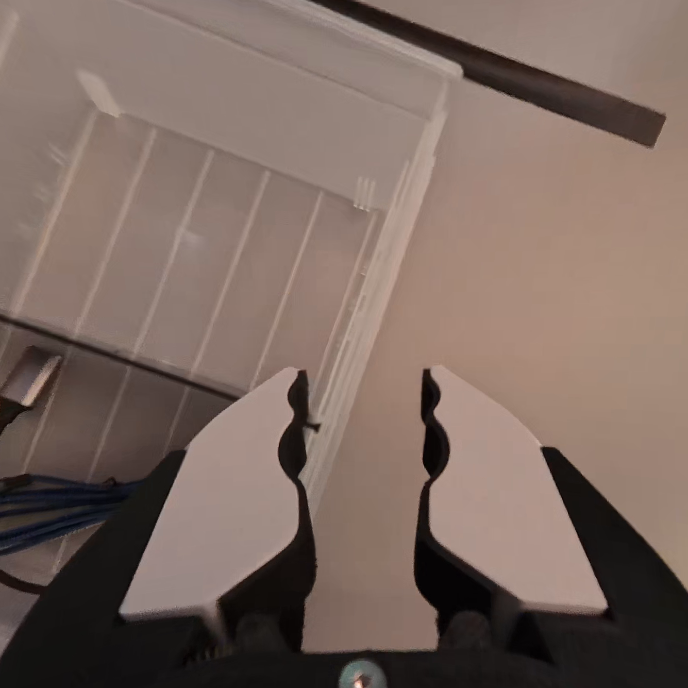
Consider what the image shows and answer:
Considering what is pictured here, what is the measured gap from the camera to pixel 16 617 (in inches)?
7.97

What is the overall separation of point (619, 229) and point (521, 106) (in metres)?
0.098

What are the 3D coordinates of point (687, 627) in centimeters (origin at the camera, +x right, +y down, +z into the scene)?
(5.0, 4.1, 5.2)

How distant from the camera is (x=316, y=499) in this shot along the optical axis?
0.715ft

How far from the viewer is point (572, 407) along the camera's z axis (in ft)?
0.807

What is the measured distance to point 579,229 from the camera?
0.866 ft

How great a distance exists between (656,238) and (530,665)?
0.300 meters

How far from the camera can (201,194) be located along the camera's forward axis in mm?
264

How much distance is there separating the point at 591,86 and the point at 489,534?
1.035 feet

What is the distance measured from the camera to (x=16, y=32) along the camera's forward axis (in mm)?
223

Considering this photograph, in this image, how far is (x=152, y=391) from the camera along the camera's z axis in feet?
0.803

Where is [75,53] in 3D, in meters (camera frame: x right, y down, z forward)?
(-0.130, -0.140, 0.235)

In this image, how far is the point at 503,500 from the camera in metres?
0.075

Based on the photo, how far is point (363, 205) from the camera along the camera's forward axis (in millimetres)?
263

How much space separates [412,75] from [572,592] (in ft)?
0.580

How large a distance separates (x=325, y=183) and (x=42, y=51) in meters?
0.148

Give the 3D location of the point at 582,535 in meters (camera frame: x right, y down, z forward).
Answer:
(0.043, 0.034, 0.067)
